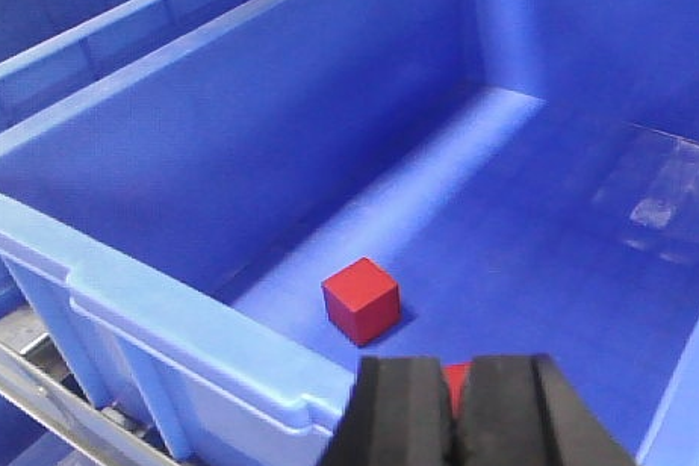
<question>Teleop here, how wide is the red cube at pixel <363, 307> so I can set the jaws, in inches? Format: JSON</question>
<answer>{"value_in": 1.9}</answer>
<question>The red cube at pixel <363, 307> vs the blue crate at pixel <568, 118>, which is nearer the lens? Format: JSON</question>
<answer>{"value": "red cube"}</answer>
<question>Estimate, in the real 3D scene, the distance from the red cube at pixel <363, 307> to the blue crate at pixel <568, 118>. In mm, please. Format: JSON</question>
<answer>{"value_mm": 305}</answer>
